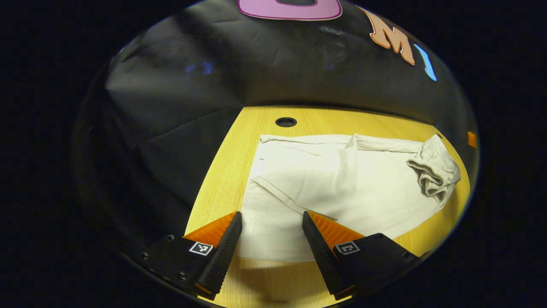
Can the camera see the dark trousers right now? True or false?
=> False.
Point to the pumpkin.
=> No pumpkin in view.
